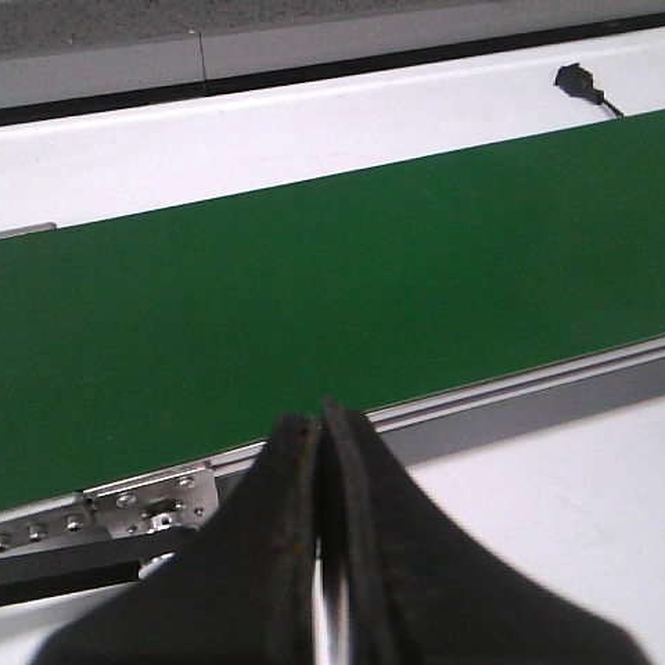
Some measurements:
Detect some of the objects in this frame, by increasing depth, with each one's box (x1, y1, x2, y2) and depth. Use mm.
1. black metal part: [35, 416, 319, 665], 63 mm
2. black cable connector: [554, 62, 623, 118], 533 mm

